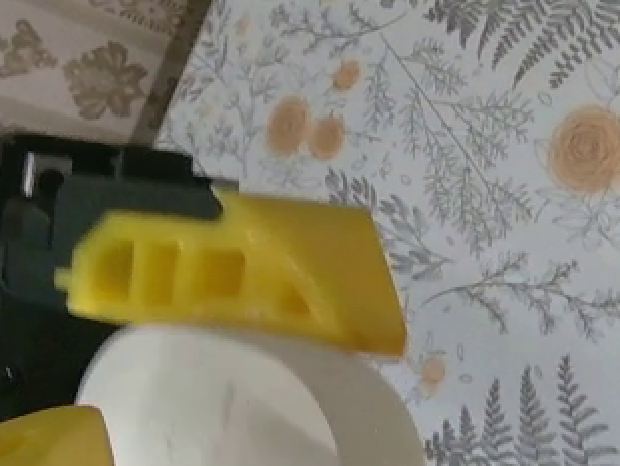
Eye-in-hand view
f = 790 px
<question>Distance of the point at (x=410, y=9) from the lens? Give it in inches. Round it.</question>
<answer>18 inches</answer>
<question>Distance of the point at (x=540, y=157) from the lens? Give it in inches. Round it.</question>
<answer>14 inches</answer>
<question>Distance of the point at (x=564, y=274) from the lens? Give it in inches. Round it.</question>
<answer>14 inches</answer>
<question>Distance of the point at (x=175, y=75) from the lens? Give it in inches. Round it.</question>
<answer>28 inches</answer>
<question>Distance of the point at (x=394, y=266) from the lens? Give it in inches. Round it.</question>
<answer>17 inches</answer>
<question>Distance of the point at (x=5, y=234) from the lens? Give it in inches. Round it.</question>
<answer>7 inches</answer>
